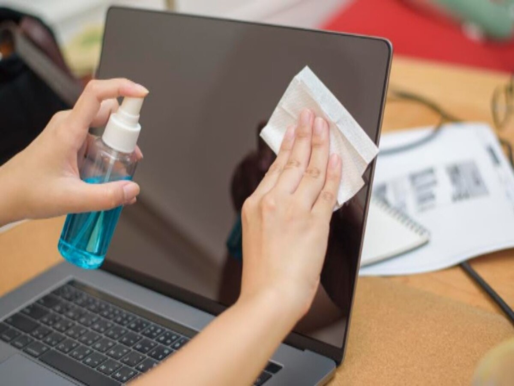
In the depth comparison of the laptop lid at column 228, row 152 and the spot at column 409, row 78, the closer one is the laptop lid at column 228, row 152.
The white paper at column 337, row 126 is at a depth of 73.3 cm.
The distance from the white pump nozzle at column 124, row 126 to the white paper at column 337, row 126 is 16.0 cm.
From the camera's viewpoint, the farther of the white pump nozzle at column 124, row 126 and the spiral notebook at column 389, row 233 is the spiral notebook.
The range from the camera to the spot at column 0, row 284 is 89.0 cm.
The spot at column 471, row 328 sits 77.6 cm from the camera.
